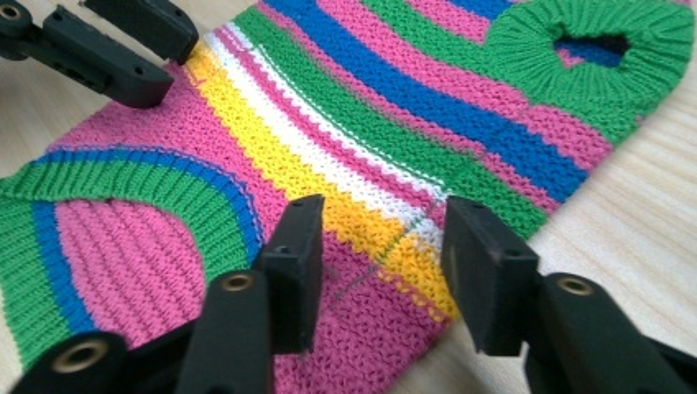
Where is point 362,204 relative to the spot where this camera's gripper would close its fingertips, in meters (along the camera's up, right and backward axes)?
(0.006, -0.004, -0.005)

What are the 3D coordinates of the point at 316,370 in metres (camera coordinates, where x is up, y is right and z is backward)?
(-0.042, -0.008, -0.087)

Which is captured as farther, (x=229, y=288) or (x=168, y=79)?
(x=168, y=79)

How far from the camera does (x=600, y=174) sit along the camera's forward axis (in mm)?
116

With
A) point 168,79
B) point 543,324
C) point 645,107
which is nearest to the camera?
point 543,324

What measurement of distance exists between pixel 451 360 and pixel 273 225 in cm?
6.4

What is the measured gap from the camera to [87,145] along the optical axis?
0.485 ft

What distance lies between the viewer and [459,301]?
0.272ft

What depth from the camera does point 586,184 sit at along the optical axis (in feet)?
0.38

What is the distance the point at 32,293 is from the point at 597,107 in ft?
0.68

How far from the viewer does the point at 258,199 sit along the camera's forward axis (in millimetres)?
125

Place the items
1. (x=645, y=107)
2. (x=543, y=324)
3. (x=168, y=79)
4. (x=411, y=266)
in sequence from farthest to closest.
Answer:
(x=168, y=79) > (x=645, y=107) > (x=411, y=266) > (x=543, y=324)

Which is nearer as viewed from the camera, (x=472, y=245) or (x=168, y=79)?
(x=472, y=245)

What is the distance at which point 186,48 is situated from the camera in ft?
0.51

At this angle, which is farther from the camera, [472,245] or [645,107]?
[645,107]

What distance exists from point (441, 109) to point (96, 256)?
13.7 cm

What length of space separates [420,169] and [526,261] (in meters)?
0.06

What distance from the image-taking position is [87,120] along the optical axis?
155 mm

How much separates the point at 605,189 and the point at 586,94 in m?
0.03

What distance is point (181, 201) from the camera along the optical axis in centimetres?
13.0

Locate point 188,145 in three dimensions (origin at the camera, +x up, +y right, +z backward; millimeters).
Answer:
(21, -63, -141)

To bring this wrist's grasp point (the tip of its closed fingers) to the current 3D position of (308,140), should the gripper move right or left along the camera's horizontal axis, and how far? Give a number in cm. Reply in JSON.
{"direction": "left", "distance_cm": 2.3}

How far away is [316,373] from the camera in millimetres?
87

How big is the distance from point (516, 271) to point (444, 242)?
0.03m

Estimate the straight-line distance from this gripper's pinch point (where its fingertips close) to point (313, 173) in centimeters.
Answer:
3.0

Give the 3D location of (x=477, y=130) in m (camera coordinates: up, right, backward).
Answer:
(0.023, 0.045, -0.123)

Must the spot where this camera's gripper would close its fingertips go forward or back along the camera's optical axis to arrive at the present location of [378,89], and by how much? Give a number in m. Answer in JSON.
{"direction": "forward", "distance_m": 0.025}
